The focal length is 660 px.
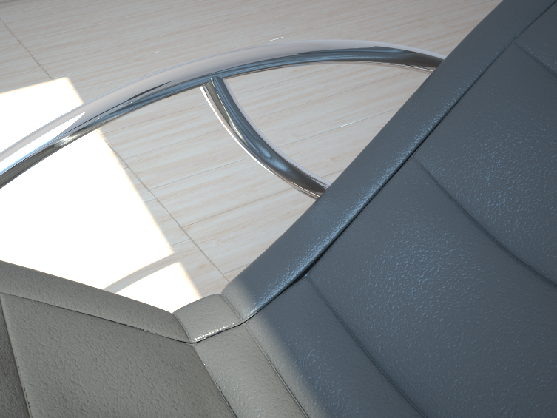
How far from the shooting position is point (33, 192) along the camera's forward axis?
1.96 metres

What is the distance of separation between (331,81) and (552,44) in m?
1.73

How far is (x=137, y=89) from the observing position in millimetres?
742

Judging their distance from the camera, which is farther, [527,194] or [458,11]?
[458,11]

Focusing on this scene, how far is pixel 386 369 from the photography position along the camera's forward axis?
740mm

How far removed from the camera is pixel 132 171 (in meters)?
2.03

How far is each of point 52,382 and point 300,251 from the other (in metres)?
0.36

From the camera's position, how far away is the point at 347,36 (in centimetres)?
301

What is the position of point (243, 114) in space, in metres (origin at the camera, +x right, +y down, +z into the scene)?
(-0.04, -0.12, 0.83)

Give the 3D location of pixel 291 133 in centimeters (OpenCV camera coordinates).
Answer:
(4, -25, 217)

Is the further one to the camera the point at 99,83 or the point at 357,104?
the point at 99,83

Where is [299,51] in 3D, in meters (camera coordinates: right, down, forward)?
(0.03, -0.20, 0.83)

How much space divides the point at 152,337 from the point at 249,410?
139 mm

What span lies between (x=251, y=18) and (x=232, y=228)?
6.64 ft

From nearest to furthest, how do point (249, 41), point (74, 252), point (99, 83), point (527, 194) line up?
point (527, 194)
point (74, 252)
point (99, 83)
point (249, 41)

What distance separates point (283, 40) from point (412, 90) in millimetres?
873

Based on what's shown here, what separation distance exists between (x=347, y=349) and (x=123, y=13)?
134 inches

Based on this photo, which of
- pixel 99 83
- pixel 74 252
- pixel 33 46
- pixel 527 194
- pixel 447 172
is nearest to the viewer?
pixel 527 194

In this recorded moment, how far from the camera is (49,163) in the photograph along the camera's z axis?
213 centimetres

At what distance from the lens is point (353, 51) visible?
868 millimetres

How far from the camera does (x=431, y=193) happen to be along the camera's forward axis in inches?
31.9

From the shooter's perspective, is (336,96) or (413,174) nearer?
(413,174)

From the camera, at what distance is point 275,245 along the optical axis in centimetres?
88
